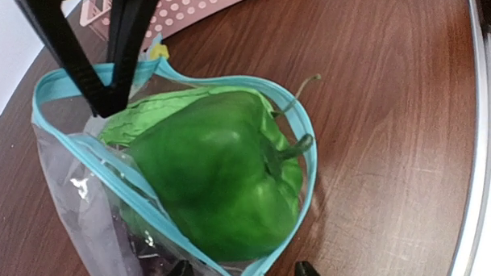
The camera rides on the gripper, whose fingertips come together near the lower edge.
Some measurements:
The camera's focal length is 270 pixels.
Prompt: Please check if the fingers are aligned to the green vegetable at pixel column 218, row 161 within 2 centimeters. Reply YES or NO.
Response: NO

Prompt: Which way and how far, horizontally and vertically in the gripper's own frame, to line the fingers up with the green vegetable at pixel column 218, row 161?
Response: left by 0.8 centimeters and up by 4.2 centimeters

